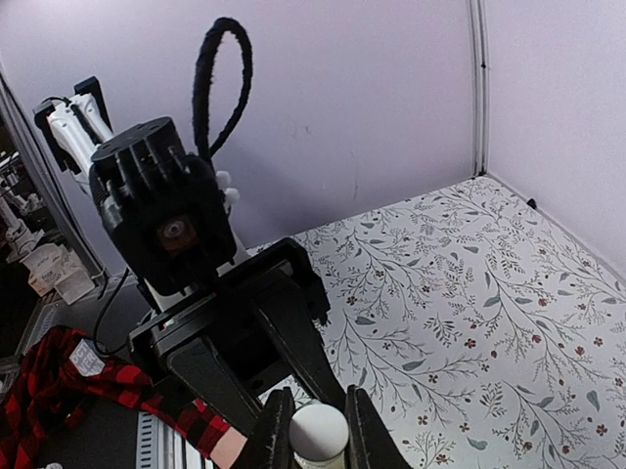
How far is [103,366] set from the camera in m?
0.45

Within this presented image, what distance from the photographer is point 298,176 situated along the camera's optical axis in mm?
729

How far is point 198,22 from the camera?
50.6cm

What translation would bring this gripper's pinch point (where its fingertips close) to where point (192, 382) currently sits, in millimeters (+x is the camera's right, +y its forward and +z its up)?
(-49, 23, -6)

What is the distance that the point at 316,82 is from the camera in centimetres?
62.7

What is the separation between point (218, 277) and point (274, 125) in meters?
0.56

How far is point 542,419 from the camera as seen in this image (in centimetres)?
30.5

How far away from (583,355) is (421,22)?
692mm

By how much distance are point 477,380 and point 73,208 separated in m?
0.84

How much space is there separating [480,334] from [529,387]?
11.2 cm

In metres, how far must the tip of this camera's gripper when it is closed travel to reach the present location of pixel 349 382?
0.37

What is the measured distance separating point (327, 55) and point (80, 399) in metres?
0.80

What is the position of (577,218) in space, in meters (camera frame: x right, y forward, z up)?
(0.535, 0.532, 0.029)

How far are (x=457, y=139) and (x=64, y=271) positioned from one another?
1.05 metres

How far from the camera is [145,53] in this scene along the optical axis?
1.668ft

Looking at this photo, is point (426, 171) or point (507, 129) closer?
point (507, 129)

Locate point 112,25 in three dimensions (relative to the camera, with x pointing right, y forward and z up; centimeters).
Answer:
(-37.5, 46.0, 38.5)

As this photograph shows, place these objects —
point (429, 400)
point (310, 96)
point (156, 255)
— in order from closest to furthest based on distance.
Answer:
point (156, 255) < point (429, 400) < point (310, 96)

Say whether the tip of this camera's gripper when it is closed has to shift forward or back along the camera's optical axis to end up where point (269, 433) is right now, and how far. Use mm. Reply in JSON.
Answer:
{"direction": "back", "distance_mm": 25}

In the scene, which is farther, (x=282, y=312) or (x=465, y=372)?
(x=465, y=372)

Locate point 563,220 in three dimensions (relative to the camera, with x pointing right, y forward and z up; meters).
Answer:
(0.532, 0.575, 0.026)

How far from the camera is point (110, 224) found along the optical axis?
77 mm

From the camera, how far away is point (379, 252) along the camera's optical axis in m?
0.63

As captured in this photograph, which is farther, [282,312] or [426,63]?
[426,63]

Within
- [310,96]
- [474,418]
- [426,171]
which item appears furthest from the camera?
[426,171]

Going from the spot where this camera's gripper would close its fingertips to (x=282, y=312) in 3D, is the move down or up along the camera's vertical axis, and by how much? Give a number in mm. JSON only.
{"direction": "up", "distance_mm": 20}

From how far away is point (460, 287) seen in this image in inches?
20.29
